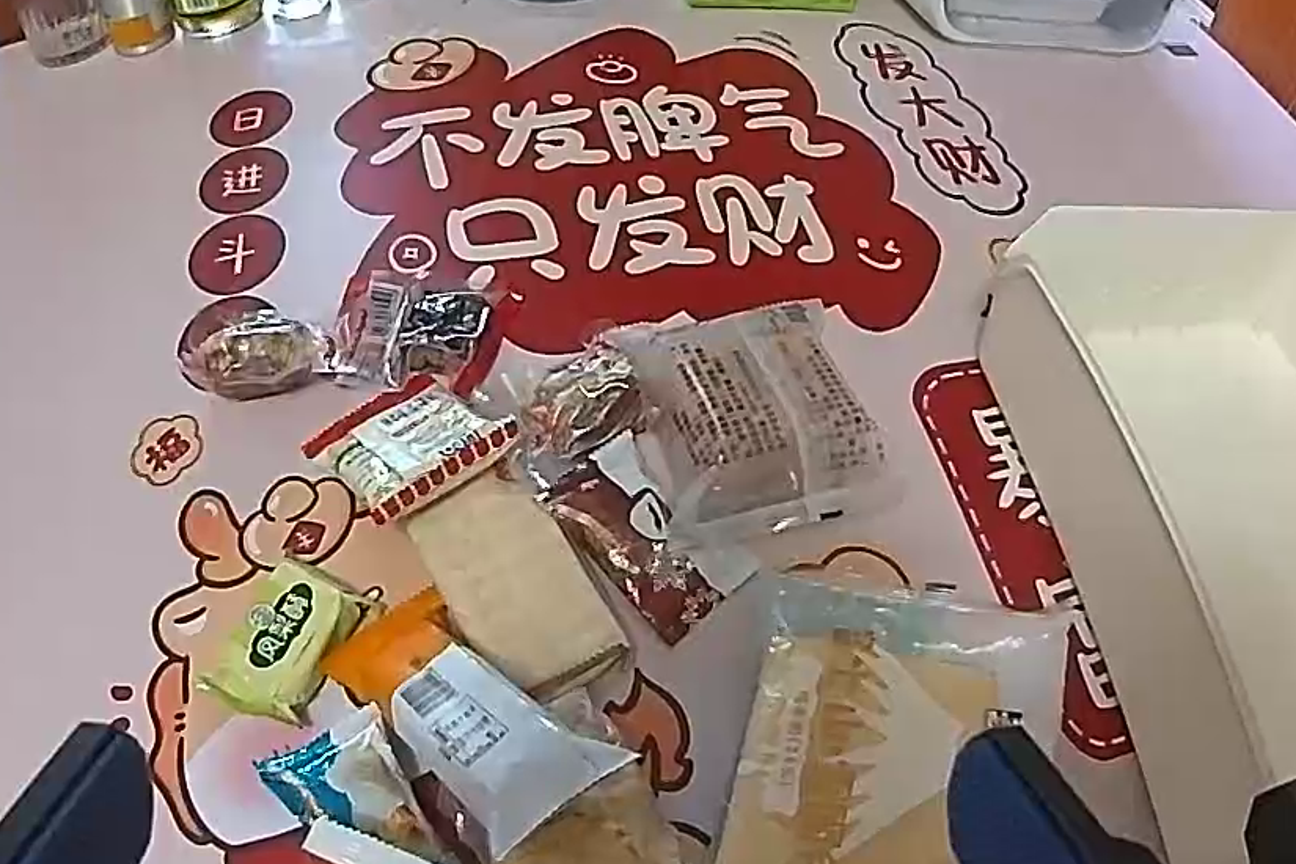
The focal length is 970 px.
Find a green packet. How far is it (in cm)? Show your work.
Pixel: (296, 615)
Edge pixels: (241, 711), (326, 573)
Size in the image = sqrt((326 - 241)**2 + (711 - 573)**2) = 162 px
Actual size ~ 6.3 cm
Distance from the camera = focal length * actual size / size in the image = 970 * 6.3 / 162 = 37.7 cm
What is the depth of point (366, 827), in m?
0.306
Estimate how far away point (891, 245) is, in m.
0.498
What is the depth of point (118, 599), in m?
0.382
